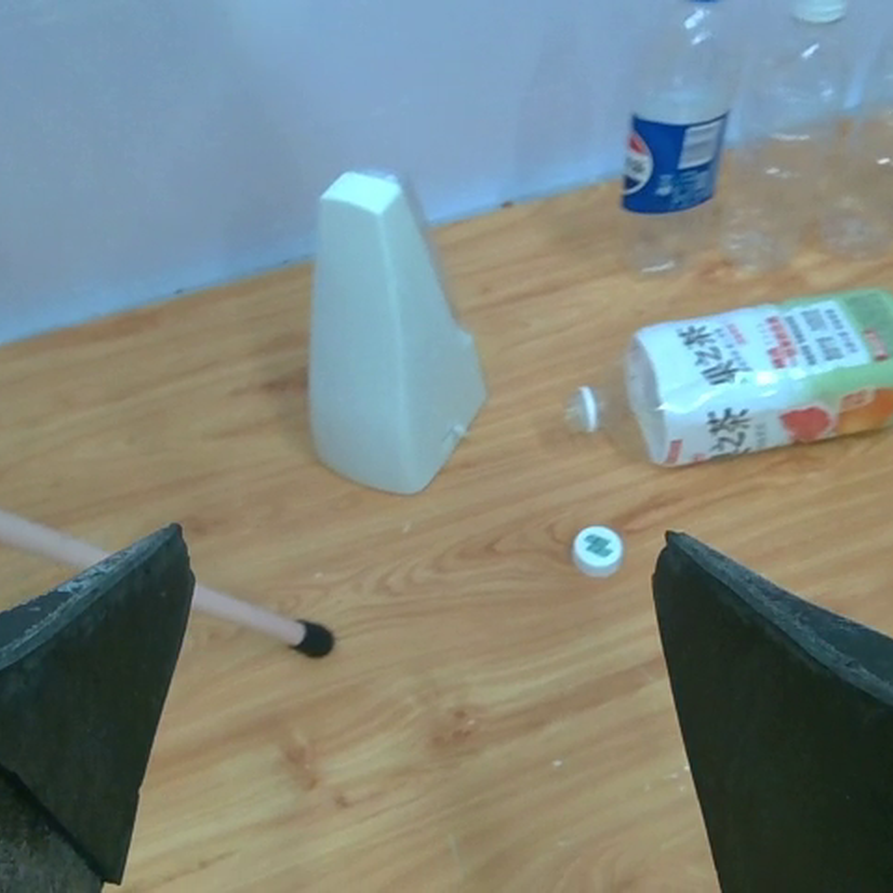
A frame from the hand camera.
Input: Taking the white bottle cap at (598, 544) as the fixed target, in which direction, right or left, must the white tapered block at (395, 389) travel within the frame?
Output: Right
Input: If the robot picked up the white bottle cap at (598, 544) and carried it over to the white tapered block at (395, 389), would it move up or down in the image?
Output: Up
Input: Moving the gripper left: does that take it away from the smaller bottle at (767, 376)?
Output: Yes
Input: Is 60 centimeters forward too far, in the sense that the gripper's fingertips would go past the white tapered block at (395, 389)?
Output: Yes
